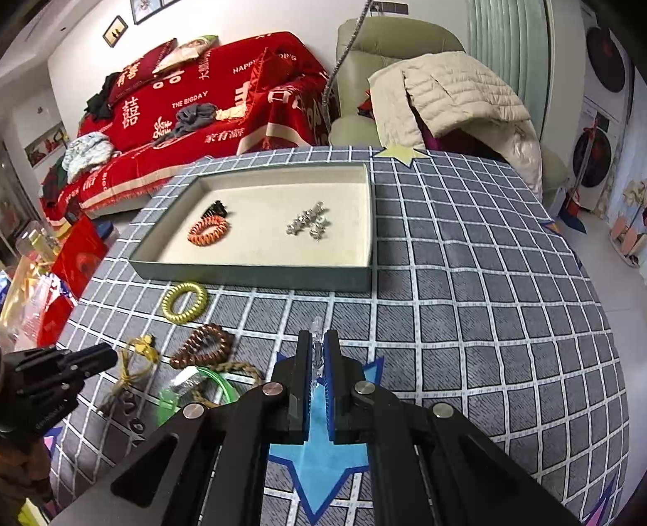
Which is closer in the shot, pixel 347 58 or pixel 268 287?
pixel 268 287

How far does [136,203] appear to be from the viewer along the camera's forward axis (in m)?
1.30

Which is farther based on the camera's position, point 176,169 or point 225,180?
point 176,169

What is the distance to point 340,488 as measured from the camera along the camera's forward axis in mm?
124

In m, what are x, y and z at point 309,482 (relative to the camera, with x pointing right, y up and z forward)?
(-0.008, -0.151, 0.128)

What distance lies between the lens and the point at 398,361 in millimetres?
190

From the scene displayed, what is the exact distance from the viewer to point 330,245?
286 mm

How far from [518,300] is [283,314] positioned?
0.24m

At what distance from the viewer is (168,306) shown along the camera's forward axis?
9.46 inches

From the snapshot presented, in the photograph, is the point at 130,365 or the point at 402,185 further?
the point at 402,185

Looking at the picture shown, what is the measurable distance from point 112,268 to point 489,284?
1.696 feet

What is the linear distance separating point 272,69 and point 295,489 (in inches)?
53.50

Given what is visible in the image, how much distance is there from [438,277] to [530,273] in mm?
131

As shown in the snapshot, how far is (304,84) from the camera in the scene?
1046 mm

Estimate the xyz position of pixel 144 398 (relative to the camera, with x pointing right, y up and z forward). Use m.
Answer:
(-0.168, -0.126, 0.171)

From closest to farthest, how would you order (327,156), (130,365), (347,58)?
(130,365), (327,156), (347,58)

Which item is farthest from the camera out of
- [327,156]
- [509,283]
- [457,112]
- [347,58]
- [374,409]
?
[347,58]

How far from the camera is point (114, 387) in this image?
0.570ft

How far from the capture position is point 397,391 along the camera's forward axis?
17.1 cm

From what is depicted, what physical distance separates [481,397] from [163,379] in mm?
279

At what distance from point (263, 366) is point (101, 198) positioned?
1.86 meters

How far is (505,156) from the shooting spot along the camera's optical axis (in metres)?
0.56

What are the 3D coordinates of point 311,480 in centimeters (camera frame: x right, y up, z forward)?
(-0.7, -15.0, 12.9)
